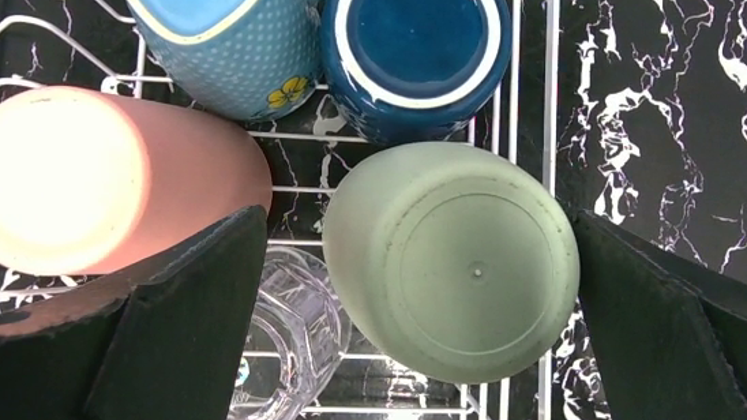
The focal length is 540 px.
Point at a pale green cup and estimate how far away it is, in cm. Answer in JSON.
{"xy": [455, 258], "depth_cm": 12.6}
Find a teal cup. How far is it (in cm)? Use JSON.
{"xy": [216, 11], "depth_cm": 19.9}
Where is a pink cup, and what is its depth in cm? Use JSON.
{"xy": [101, 179], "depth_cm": 16.7}
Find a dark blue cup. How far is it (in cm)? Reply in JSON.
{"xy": [415, 26], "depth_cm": 22.8}
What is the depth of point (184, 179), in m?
0.192
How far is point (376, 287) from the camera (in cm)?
12.5
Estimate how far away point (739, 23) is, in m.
0.342
